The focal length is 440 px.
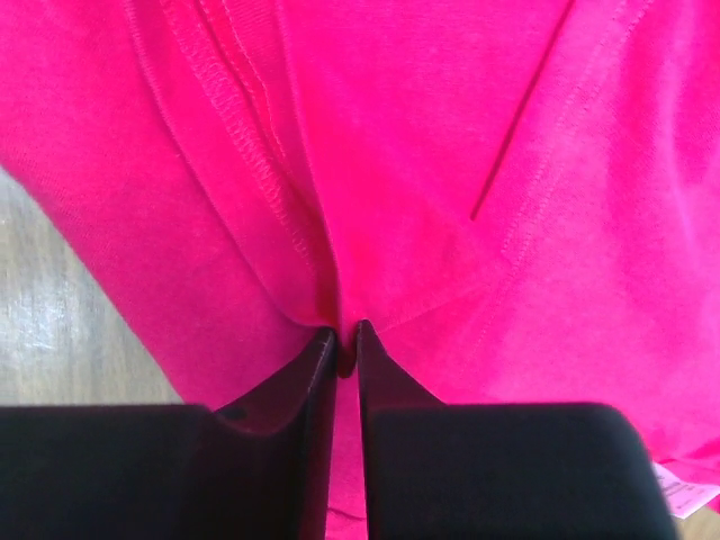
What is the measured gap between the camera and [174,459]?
0.032 meters

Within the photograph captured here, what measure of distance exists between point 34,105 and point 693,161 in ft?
0.686

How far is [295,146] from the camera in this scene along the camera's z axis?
4.92 inches

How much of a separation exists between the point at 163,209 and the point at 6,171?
0.039 meters

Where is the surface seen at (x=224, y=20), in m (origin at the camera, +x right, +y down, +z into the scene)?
(-0.035, -0.064, 0.112)

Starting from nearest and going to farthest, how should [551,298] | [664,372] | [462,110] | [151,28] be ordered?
1. [151,28]
2. [462,110]
3. [551,298]
4. [664,372]

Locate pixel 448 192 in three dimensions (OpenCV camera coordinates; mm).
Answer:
(28, -26, 144)

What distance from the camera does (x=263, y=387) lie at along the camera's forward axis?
3.57 inches

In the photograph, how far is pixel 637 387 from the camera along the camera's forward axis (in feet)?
0.645

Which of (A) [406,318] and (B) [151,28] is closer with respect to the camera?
(B) [151,28]

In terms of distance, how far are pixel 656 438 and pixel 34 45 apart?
281 mm

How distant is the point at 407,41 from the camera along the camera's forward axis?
0.414ft

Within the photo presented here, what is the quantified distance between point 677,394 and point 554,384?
73 millimetres

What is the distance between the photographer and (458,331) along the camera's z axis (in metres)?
0.162

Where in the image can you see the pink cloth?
[371,169]

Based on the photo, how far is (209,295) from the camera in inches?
5.42

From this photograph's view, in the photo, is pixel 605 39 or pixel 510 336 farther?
pixel 510 336

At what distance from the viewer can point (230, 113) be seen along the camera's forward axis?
120 millimetres
